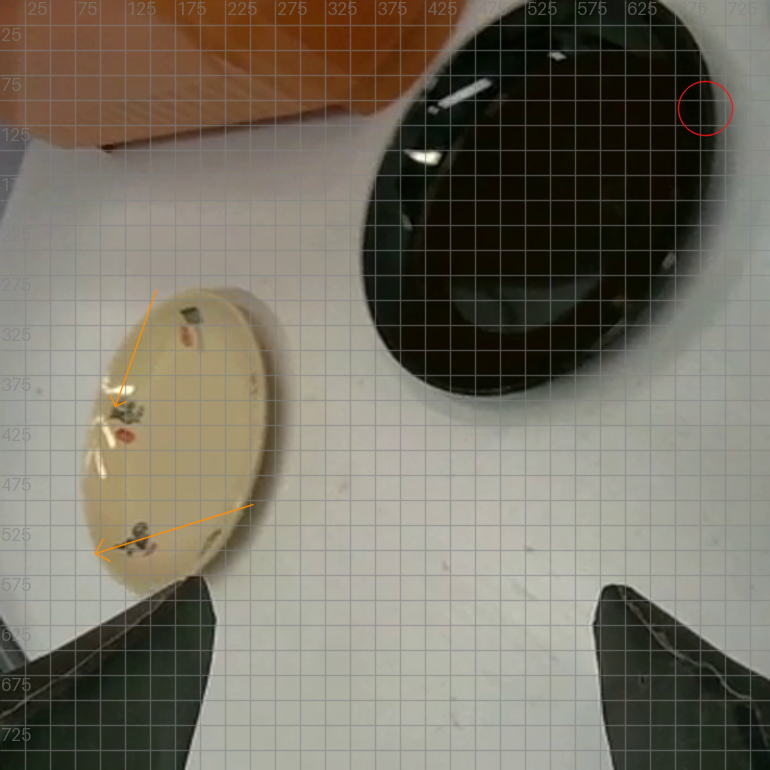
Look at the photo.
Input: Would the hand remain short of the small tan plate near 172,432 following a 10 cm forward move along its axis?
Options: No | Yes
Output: Yes
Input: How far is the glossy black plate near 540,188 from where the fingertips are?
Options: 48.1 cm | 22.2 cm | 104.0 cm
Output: 22.2 cm
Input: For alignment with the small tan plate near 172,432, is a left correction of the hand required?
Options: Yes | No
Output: Yes
